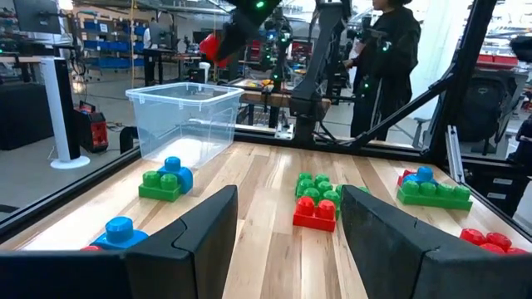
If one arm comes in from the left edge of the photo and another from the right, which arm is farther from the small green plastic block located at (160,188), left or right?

right

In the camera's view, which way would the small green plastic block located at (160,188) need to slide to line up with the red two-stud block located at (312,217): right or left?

right

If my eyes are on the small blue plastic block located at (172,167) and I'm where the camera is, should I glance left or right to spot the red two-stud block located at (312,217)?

right

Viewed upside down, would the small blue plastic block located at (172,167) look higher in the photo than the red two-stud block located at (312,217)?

no

